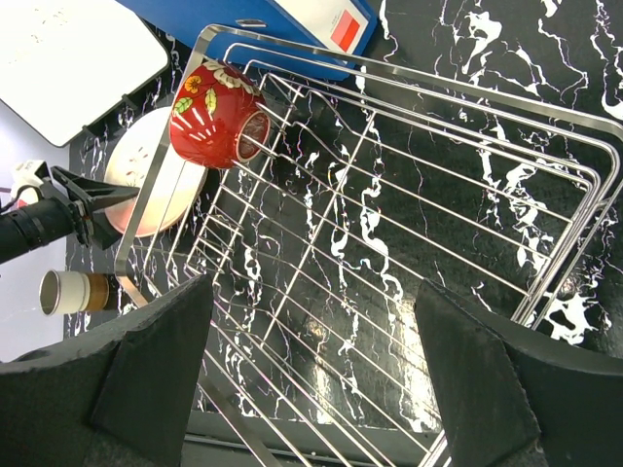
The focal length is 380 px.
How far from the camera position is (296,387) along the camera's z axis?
1.370 ft

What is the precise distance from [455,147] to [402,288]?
13.8 centimetres

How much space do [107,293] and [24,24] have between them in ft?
1.493

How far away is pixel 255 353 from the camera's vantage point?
457 mm

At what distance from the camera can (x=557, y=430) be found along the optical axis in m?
0.061

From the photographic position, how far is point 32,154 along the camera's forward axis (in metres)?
0.796

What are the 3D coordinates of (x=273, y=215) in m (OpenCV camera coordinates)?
(-0.051, -0.027, 0.464)

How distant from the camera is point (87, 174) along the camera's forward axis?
77.4cm

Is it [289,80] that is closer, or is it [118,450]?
[118,450]

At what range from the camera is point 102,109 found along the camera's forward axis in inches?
27.48

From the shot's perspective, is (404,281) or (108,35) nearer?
(404,281)

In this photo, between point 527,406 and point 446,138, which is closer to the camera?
point 527,406

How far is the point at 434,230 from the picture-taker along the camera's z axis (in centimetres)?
34.8

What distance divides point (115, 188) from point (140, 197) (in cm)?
15.2

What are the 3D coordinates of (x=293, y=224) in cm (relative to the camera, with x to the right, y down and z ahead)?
(-2.5, -1.6, 44.4)

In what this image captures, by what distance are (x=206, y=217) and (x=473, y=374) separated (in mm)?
452

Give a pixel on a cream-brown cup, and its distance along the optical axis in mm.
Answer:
(68, 290), 612 mm

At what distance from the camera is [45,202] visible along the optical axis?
506 mm
